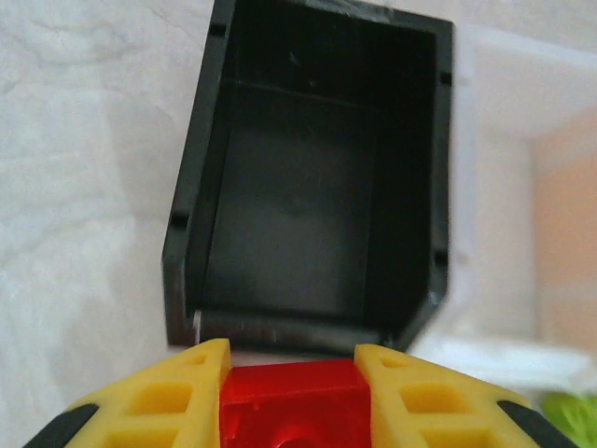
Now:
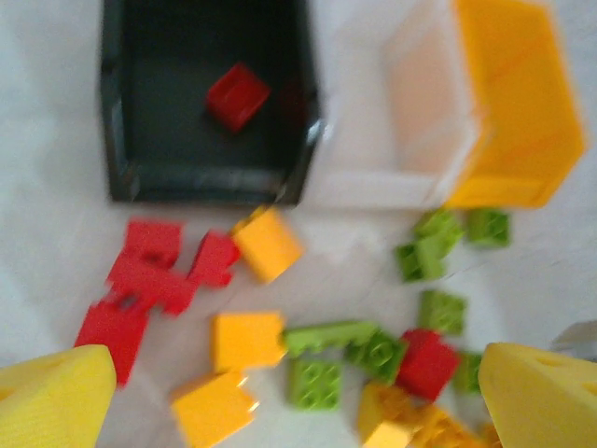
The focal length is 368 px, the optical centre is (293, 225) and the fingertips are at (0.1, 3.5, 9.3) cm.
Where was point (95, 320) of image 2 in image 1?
out of view
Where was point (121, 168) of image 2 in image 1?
[185, 323]
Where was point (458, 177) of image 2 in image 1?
out of view
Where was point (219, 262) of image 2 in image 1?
out of view
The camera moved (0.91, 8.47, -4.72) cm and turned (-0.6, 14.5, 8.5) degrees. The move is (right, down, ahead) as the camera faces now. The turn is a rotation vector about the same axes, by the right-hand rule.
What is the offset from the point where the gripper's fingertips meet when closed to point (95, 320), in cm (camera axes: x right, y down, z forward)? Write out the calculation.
Match in image 1: out of view, so can't triangulate
Depth by eye ≈ 19.5 cm
Right of the camera = (x − centre x) × depth / focal length = (95 − 293) × 19.5 / 368 = -10.5 cm
Down from the camera = (y − centre y) × depth / focal length = (320 − 225) × 19.5 / 368 = 5.0 cm
From the fingertips = (right, down, depth) − fingertips = (-10.5, 5.0, 19.5) − (0.1, 3.5, 9.3) = (-10.6, 1.5, 10.2) cm
Would the fingertips close on that exact spot? no
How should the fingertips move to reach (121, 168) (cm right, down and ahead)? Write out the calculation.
Match in image 1: (185, 323)
Lens distortion: small
With the camera's turn undone = (185, 323) rotated by (0.6, -14.5, -8.5) degrees = (92, 353)
Parallax in y = 353 − 168 = 185 px
Pixels from centre = 353 − 225 = 128 px
Depth = (focal length × move down − pixels from centre × move ahead) / parallax = (368 × 8.47 − 128 × (-4.72)) / 185 = (3116.96 − (-604.16)) / 185 = 3721.12 / 185 = 20.1 cm
Right of the camera = (x − centre x) × depth / focal length = (121 − 293) × 20.1 / 368 = -9.4 cm
Down from the camera = (y − centre y) × depth / focal length = (168 − 225) × 20.1 / 368 = -3.1 cm
From the fingertips = (right, down, depth) − fingertips = (-9.4, -3.1, 20.1) − (0.1, 3.5, 9.3) = (-9.5, -6.6, 10.8) cm
Would the fingertips close on that exact spot? no
